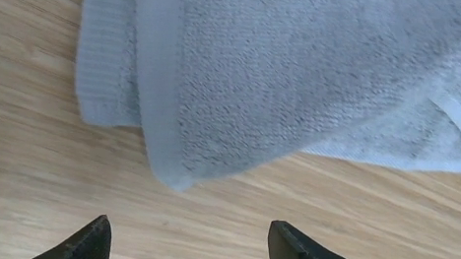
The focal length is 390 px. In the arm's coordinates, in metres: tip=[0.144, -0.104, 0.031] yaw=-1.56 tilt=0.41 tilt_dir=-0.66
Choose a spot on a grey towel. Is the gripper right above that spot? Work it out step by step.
Grey towel: pixel (249, 54)
Spot straight below the gripper: (177, 193)
Error right in the image ~ 0.029 m
Error up in the image ~ 0.059 m
Image right, in the arm's axes = (cos(yaw), sin(yaw)) = (cos(-1.56), sin(-1.56)) = (0.011, -1.000)
Image up, in the arm's axes = (-sin(yaw), cos(yaw)) = (1.000, 0.011)
Move = error right * image right + error up * image up = 0.029 * (0.011, -1.000) + 0.059 * (1.000, 0.011) = (0.059, -0.028) m
Goal = tip + move = (0.144, -0.104) + (0.059, -0.028) = (0.203, -0.132) m
Length of the move = sqrt(0.059**2 + (-0.028)**2) = 0.065 m
Lined up (within 0.02 m)? 0.065 >= 0.02, so no
